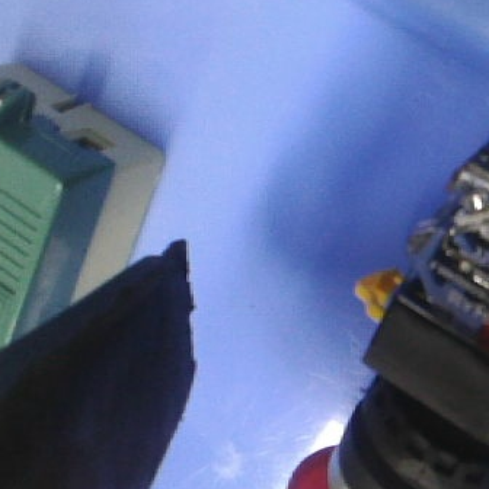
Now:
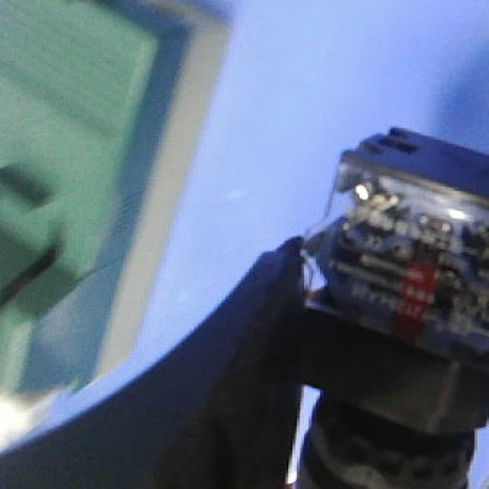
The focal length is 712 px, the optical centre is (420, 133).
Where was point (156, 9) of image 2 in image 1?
[80, 136]
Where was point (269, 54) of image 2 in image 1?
[211, 184]
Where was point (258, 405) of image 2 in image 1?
on the gripper
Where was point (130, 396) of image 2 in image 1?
on the gripper
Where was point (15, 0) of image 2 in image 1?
out of view
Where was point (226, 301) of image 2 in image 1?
on the gripper
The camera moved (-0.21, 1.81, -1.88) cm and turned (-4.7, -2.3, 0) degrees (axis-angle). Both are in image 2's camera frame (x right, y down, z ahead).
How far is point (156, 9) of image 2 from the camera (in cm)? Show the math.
Same point in image 1: (80, 136)
Lens distortion: small
Without the rotation = (80, 136) rotated by (4.7, 2.3, 0) degrees = (114, 78)
Shift in y = 78 - 9 = 69 px
Pixels from centre = 78 - 133 = -55 px
Depth = (focal length * move down - pixels from centre * move ahead) / shift = (712 * 1.81 - (-55) * (-1.88)) / 69 = (1288.72 - 103.4) / 69 = 1185.32 / 69 = 17.2 cm
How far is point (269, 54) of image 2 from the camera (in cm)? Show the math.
Same point in image 1: (211, 184)
Lens distortion: small
Without the rotation = (211, 184) rotated by (4.7, 2.3, 0) degrees = (242, 125)
Shift in y = 125 - 54 = 71 px
Pixels from centre = 125 - 133 = -8 px
Depth = (focal length * move down - pixels from centre * move ahead) / shift = (712 * 1.81 - (-8) * (-1.88)) / 71 = (1288.72 - 15.04) / 71 = 1273.68 / 71 = 17.9 cm
